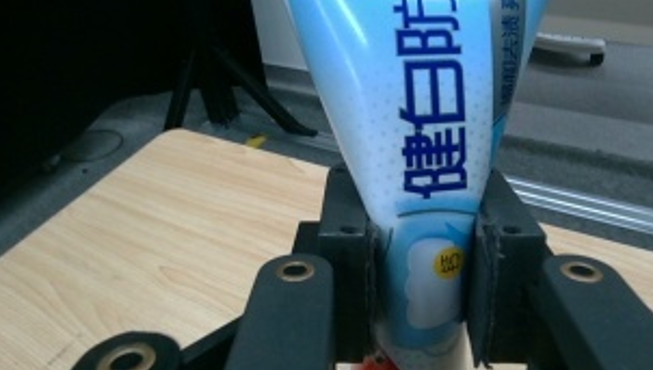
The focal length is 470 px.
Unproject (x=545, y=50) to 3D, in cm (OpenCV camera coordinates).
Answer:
(90.9, -55.5, 184.6)

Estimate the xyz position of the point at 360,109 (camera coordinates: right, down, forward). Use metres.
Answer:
(0.006, -0.012, 0.076)

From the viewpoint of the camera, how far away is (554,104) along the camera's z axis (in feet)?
5.138

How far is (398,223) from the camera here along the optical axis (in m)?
0.081

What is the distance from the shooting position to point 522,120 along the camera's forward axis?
153.1 centimetres

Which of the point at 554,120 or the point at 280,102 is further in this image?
the point at 280,102

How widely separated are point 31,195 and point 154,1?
74.8 centimetres

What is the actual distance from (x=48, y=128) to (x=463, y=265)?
1678 mm

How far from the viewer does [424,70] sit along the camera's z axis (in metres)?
0.073

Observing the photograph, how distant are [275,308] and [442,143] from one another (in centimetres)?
3.7

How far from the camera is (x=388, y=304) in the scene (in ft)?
0.283

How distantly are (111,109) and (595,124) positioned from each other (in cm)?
177.8

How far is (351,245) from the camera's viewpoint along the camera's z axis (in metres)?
0.076

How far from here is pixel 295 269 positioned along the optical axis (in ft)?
0.239

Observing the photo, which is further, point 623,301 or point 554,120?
point 554,120

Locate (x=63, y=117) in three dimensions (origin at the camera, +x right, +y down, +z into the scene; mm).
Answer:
(-817, -212, 1537)

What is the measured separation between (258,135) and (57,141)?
0.623 m

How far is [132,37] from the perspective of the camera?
1.614 meters

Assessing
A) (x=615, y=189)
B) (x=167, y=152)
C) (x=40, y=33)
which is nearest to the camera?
(x=167, y=152)

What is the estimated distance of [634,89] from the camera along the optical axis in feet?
5.143

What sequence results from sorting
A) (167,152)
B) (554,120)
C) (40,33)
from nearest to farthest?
1. (167,152)
2. (40,33)
3. (554,120)

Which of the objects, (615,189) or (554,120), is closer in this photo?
(615,189)

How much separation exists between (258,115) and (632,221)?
4.170ft
